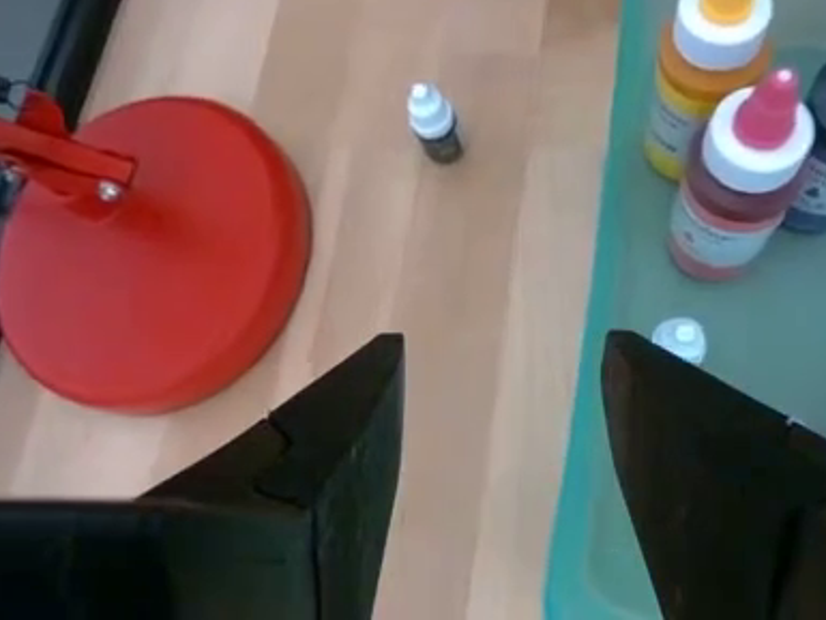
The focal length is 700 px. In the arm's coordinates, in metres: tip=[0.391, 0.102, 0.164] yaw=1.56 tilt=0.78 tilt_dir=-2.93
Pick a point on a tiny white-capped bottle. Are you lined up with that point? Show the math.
Tiny white-capped bottle: pixel (432, 121)
Going straight down, the gripper lands at: (574, 465)
Error right in the picture ≈ -0.045 m
Error up in the picture ≈ 0.134 m
Picture right, in the arm's axes = (cos(yaw), sin(yaw)) = (cos(1.56), sin(1.56)) = (0.011, 1.000)
Picture up, in the arm's axes = (-sin(yaw), cos(yaw)) = (-1.000, 0.011)
Move = error right · picture right + error up · picture up = -0.045 · (0.011, 1.000) + 0.134 · (-1.000, 0.011) = (-0.134, -0.044) m
New position = tip + move = (0.391, 0.102) + (-0.134, -0.044) = (0.257, 0.058) m
Length of the move = √((-0.134)² + (-0.044)²) = 0.141 m
Lined up (within 0.02 m)? 0.141 ≥ 0.02, so no
